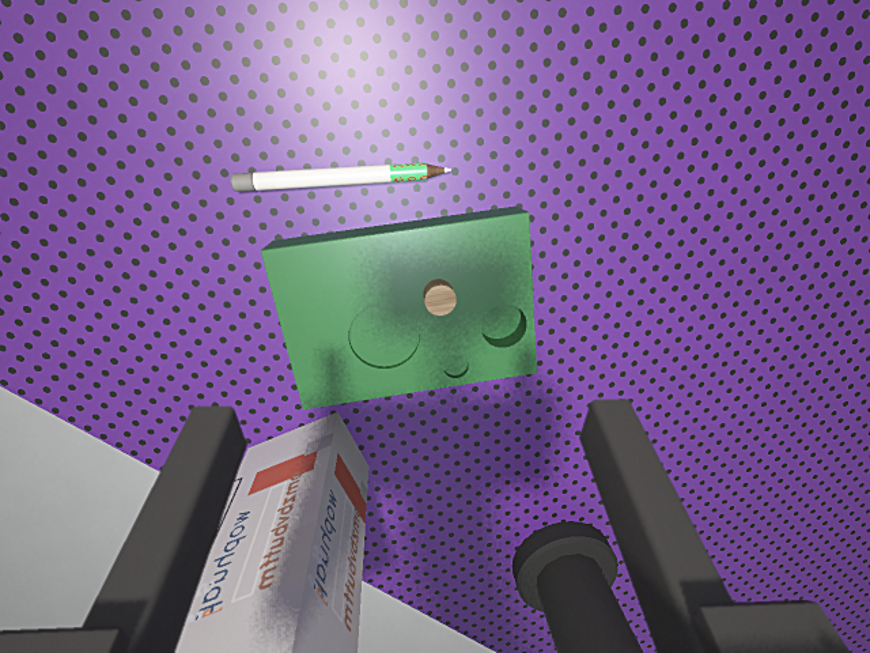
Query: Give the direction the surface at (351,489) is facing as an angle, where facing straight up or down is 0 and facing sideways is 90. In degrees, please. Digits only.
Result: 90
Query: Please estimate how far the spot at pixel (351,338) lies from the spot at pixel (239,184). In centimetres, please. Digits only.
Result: 11
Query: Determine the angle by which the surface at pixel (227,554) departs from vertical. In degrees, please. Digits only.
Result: 0
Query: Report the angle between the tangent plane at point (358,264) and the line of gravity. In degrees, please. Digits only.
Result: 90
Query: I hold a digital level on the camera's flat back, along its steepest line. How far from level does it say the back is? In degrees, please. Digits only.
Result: 22
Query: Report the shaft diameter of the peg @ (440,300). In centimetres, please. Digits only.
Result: 2
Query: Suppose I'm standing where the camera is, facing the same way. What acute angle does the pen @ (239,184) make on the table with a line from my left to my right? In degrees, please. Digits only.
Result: 3
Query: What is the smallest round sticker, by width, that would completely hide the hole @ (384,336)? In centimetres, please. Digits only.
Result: 4
